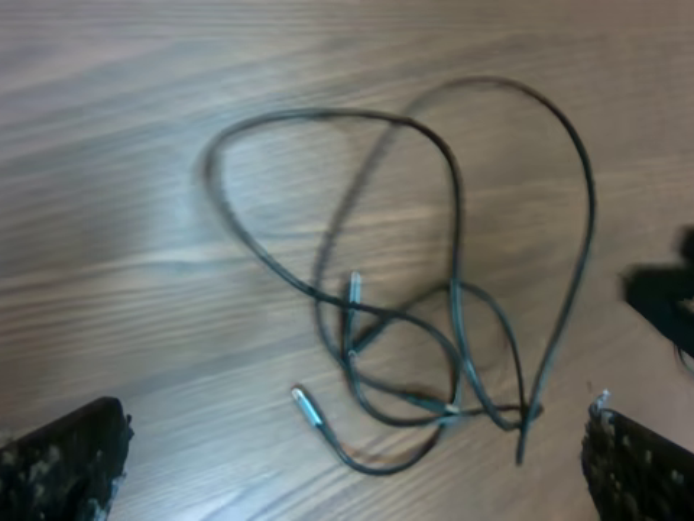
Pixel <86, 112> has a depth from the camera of 264 millimetres.
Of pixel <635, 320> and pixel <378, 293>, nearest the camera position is pixel <378, 293>.
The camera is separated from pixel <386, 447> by 354 millimetres.
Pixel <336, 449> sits 335 millimetres from the camera.
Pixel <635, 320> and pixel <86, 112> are 498 millimetres apart.
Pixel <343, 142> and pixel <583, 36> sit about 257 millimetres from each other.
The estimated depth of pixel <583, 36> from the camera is 408 millimetres.
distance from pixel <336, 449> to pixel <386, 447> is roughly 43 millimetres
